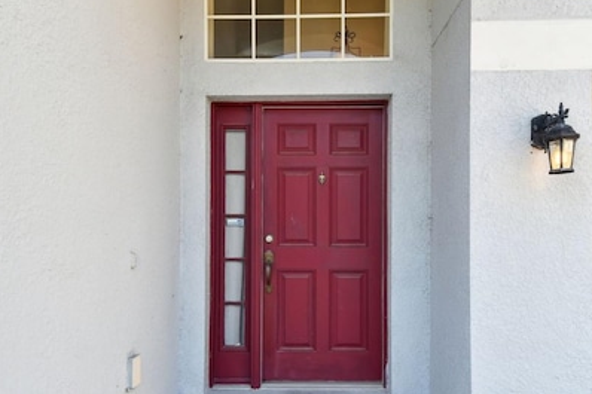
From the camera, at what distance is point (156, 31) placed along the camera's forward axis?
2.77 meters

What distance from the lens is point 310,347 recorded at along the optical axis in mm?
3186

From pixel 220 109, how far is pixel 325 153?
2.73ft

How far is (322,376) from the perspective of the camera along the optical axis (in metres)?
3.14

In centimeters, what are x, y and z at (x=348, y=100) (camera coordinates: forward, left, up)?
(323, -38, 68)

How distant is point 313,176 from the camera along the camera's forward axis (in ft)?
10.7

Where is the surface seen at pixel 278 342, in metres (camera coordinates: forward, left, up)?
(3.19, 0.12, -1.07)

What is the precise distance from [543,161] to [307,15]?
1906mm

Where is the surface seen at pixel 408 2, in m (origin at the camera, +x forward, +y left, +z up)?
(3.17, -0.78, 1.34)

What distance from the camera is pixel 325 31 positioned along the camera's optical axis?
10.8ft

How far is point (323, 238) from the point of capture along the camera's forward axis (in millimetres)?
3236

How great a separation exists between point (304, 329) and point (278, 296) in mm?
304

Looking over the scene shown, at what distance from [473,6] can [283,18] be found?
4.51 ft

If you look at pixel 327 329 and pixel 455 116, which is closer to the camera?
pixel 455 116

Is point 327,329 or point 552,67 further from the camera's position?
point 327,329

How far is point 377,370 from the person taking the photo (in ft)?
10.3

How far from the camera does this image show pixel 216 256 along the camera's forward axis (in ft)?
10.7

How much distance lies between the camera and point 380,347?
314 centimetres

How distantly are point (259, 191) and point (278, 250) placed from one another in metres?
0.45

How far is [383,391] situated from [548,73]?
224 centimetres
